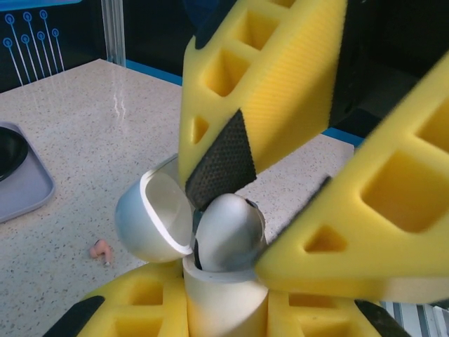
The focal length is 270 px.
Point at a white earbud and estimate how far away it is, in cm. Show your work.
Pixel: (228, 235)
Endpoints: (230, 194), (230, 271)
Apparent size = 271 - 194 = 77 px
Physical size ≈ 1.8 cm
Distance = focal length * physical size / apparent size = 270 * 1.8 / 77 = 6.3 cm
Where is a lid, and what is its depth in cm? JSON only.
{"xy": [151, 220], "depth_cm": 5.5}
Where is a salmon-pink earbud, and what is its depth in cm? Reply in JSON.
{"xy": [102, 249], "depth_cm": 31.5}
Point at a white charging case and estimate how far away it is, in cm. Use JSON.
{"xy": [223, 295], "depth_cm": 5.7}
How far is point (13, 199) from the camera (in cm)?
35.2
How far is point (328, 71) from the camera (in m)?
0.075
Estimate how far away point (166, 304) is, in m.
0.060
